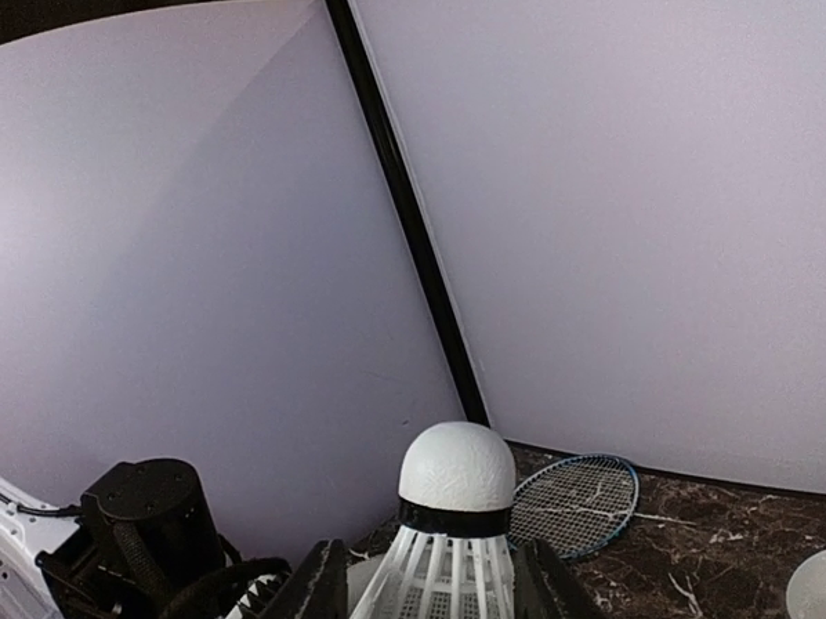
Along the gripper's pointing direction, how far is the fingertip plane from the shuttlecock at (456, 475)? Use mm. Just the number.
11
